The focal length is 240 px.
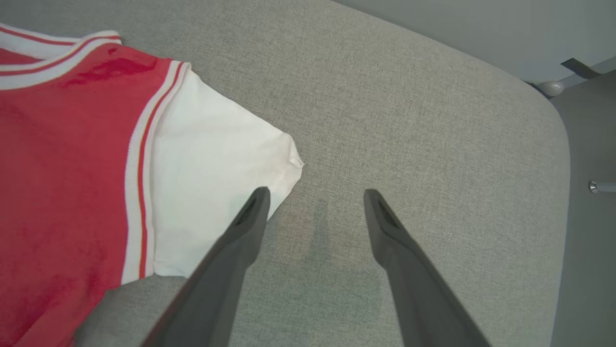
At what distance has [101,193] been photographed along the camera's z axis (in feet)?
0.52

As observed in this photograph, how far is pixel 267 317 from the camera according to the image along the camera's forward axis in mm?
177

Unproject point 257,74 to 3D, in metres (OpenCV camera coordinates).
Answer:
(-0.043, -0.084, 0.203)

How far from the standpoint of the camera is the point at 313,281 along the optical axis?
7.28 inches

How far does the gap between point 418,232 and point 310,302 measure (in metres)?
0.11

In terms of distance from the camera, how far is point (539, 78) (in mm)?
412

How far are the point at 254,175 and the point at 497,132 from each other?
0.25m

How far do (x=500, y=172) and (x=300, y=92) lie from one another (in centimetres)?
21.2

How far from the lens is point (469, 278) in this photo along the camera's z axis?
0.21 metres

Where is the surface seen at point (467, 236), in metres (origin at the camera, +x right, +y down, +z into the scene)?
(0.146, 0.058, 0.213)

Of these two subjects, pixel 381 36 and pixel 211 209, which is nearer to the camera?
pixel 211 209

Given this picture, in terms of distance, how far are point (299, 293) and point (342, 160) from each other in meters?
0.11

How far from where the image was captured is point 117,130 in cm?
16.7

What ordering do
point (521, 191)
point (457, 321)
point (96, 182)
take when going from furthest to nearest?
point (521, 191) → point (96, 182) → point (457, 321)

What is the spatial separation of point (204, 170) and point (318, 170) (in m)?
0.09

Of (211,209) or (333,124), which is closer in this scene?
(211,209)

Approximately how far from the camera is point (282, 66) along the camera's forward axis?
209 millimetres

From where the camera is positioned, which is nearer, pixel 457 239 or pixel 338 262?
pixel 338 262

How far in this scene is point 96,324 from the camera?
16.1 cm

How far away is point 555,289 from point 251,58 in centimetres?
37.4

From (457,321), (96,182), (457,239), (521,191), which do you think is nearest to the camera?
(457,321)

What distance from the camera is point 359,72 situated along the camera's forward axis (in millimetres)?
222

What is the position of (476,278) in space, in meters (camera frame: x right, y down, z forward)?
(0.154, 0.096, 0.210)
